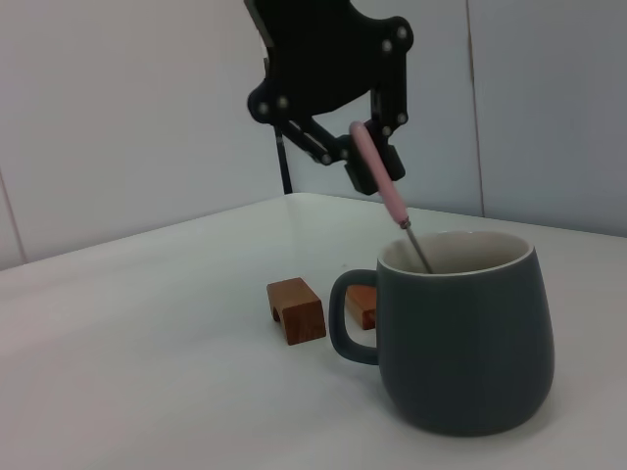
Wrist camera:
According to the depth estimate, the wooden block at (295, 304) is 429 millimeters from the camera.
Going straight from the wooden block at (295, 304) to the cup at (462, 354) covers 167 millimeters.
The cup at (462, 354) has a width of 123 millimeters.
